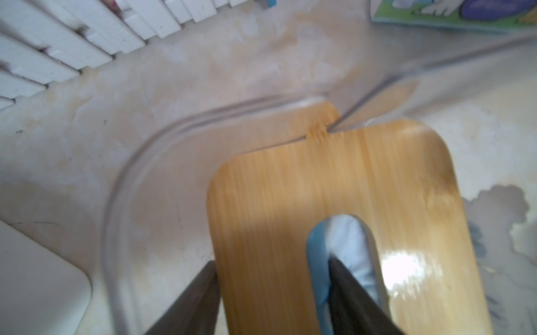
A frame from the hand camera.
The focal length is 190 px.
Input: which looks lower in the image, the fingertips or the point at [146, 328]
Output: The point at [146, 328].
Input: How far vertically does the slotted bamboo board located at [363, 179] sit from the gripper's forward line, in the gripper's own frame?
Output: 4.8 centimetres up.
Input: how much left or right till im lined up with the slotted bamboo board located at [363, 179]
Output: 3.8 centimetres right.
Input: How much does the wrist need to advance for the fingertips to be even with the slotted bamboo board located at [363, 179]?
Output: 0.6 centimetres.
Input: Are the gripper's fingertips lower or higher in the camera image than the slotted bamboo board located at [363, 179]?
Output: Lower.
